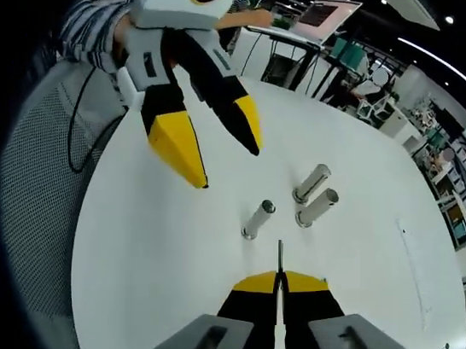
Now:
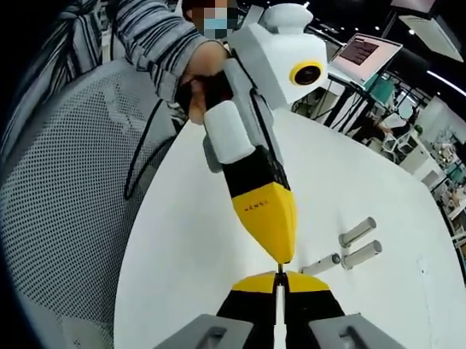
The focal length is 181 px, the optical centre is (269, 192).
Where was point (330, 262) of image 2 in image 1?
[263, 211]
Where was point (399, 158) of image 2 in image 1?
[377, 125]
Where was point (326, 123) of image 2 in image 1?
[290, 87]
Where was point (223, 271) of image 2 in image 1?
[157, 234]
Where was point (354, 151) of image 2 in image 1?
[316, 110]
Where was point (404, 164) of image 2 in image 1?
[382, 129]
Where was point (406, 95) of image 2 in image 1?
[381, 64]
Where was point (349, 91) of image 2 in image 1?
[311, 55]
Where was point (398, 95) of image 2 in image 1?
[372, 63]
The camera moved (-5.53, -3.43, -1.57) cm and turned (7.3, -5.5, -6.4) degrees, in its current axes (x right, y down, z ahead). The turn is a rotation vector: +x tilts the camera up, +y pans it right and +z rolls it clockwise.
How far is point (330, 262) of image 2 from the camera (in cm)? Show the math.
Same point in image 1: (263, 211)
Lens distortion: too large to triangulate
Estimated depth ≈ 16.5 cm
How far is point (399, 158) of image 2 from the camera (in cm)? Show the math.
Same point in image 1: (377, 125)
Lens distortion: too large to triangulate
Estimated depth ≈ 277.4 cm
